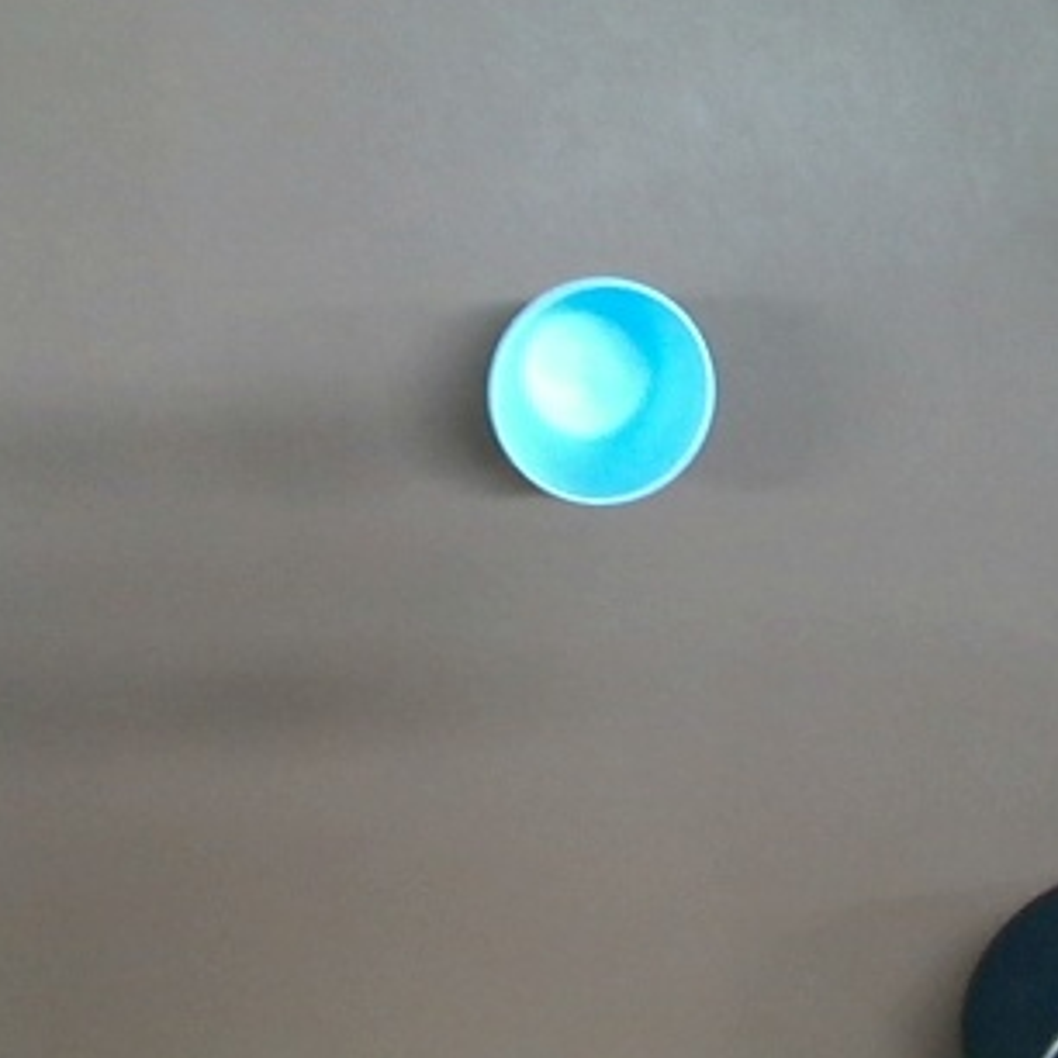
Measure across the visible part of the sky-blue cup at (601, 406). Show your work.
Physical size ≈ 8.1 cm
Opposite edges: (601, 278), (601, 503)
Size in the image = 503 - 278 = 225 px
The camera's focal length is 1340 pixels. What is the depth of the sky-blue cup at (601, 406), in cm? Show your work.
Depth = focal length · physical size / size in the image = 1340 · 8.1 / 225 = 48.2 cm
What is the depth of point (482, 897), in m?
0.61
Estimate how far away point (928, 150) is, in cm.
51.1
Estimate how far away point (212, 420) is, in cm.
54.1
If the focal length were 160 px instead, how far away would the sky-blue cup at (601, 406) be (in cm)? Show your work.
Depth = focal length · physical size / size in the image = 160 · 8.1 / 225 = 5.8 cm
